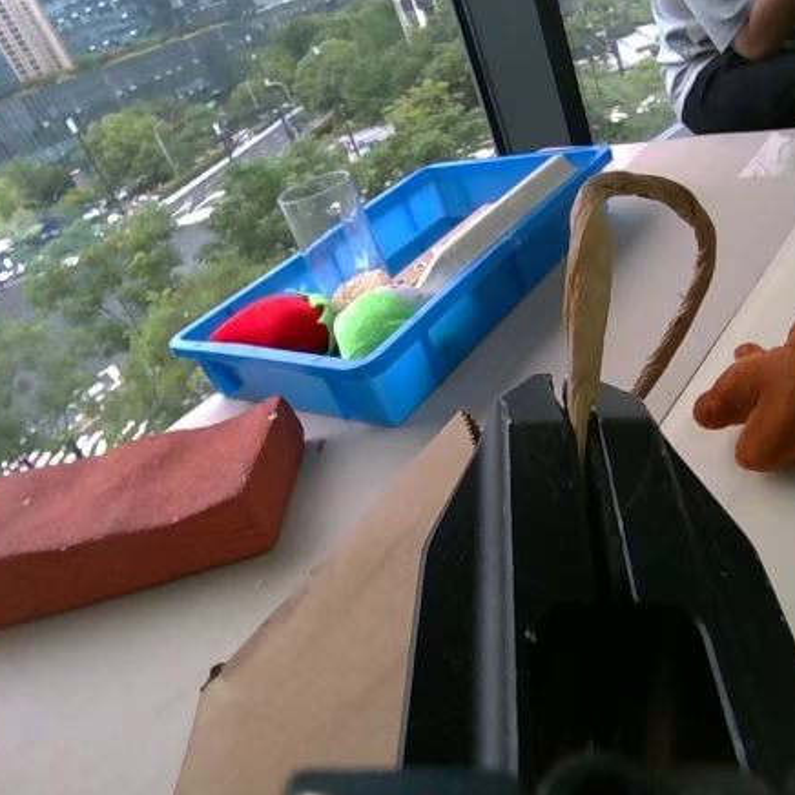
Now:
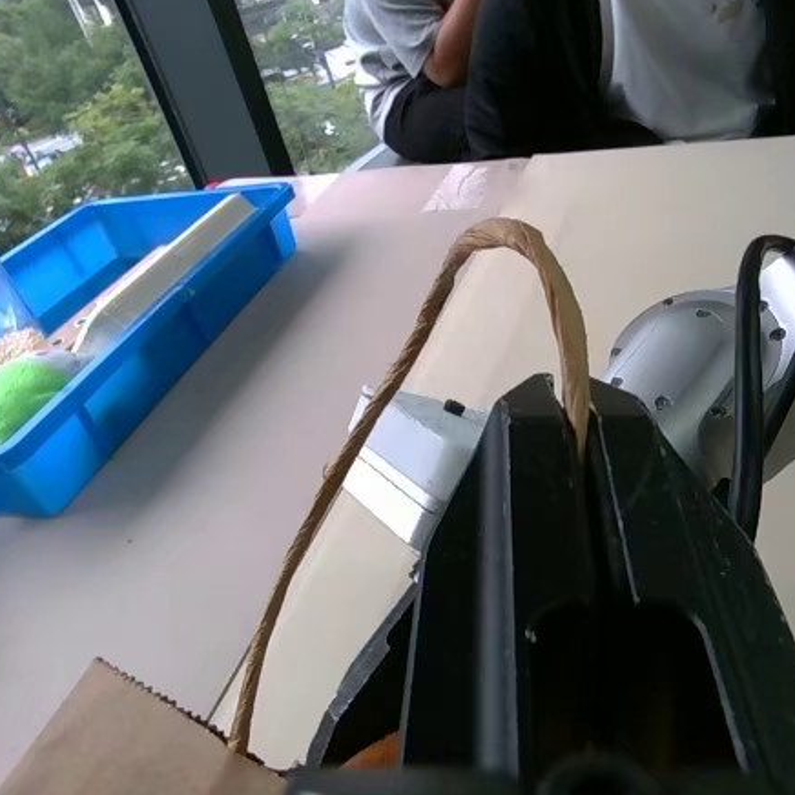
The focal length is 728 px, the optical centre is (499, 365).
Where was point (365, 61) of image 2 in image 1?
[670, 38]
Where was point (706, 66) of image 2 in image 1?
out of view
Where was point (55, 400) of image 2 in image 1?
[407, 324]
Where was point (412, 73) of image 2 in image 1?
[720, 48]
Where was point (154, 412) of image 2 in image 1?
[479, 349]
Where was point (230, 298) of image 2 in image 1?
[549, 251]
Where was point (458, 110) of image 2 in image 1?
[765, 83]
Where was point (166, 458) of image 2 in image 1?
[492, 388]
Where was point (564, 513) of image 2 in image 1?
on the gripper
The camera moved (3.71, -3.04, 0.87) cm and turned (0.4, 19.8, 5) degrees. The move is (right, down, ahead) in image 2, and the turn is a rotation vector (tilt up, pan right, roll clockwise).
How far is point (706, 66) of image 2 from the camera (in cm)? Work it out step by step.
In image 1: out of view, so can't triangulate
Depth ≈ 87.3 cm
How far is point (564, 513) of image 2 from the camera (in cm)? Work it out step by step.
In image 1: it moves with the camera, so can't triangulate
Depth ≈ 6.6 cm
